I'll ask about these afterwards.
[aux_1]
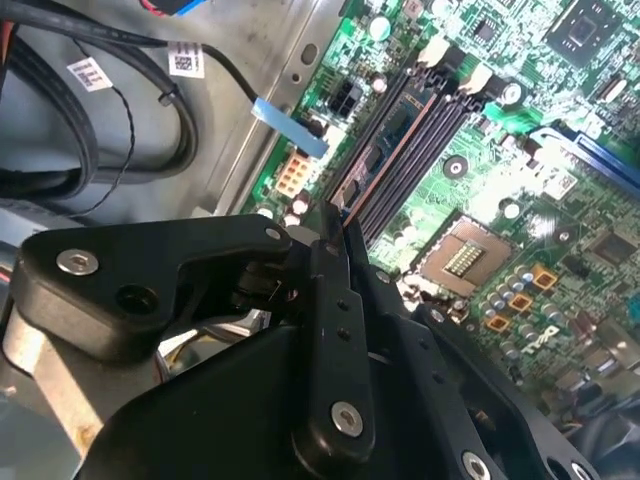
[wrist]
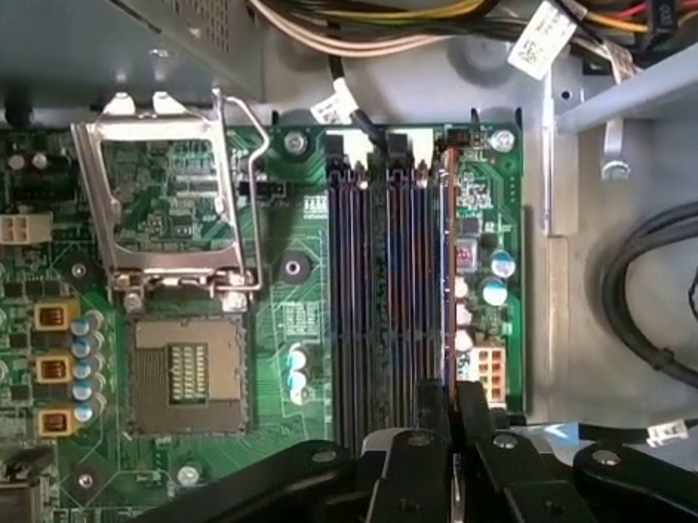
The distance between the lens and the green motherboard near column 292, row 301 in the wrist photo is 20.6 cm.
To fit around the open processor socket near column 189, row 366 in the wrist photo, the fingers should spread 4.1 cm.
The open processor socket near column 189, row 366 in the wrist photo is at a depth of 20.5 cm.
